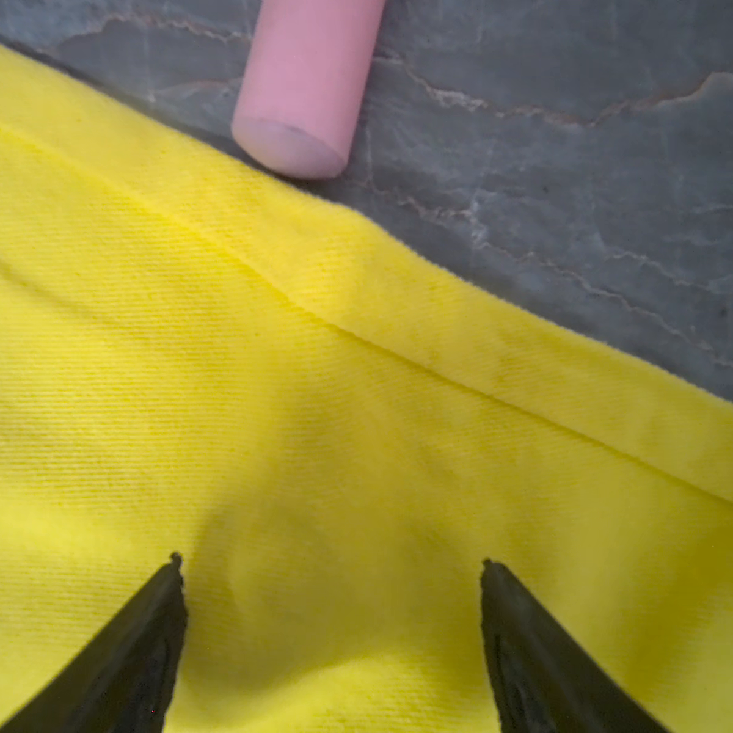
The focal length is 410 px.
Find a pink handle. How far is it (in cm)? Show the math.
Location: (302, 96)
Opposite edges: (245, 66), (364, 94)
Apparent size = sqrt((364 - 245)^2 + (94 - 66)^2) = 122 px
Physical size: about 2.5 cm
Depth = focal length * physical size / apparent size = 410 * 2.5 / 122 = 8.4 cm
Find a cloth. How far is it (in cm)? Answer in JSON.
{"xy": [58, 380], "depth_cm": 9.7}
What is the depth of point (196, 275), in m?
0.100
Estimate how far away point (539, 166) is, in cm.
10.4
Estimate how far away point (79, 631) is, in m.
0.095
